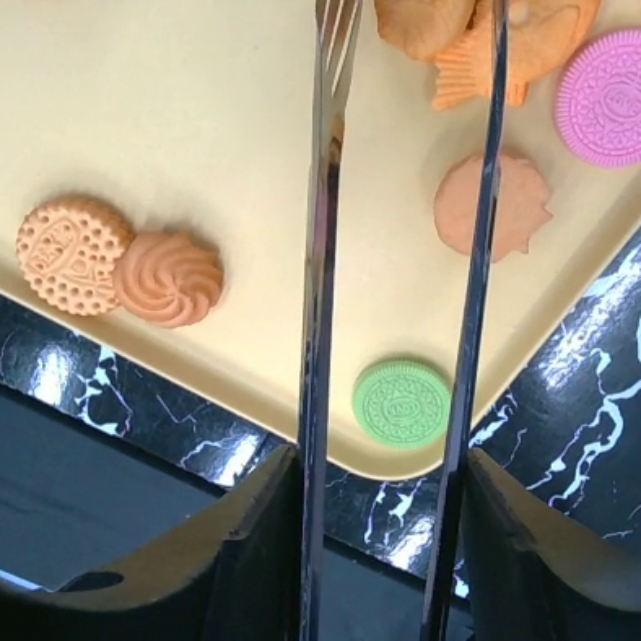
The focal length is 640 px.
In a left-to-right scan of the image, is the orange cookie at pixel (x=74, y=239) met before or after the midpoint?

before

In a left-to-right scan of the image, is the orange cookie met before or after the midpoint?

before

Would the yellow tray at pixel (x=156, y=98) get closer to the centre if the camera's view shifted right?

no

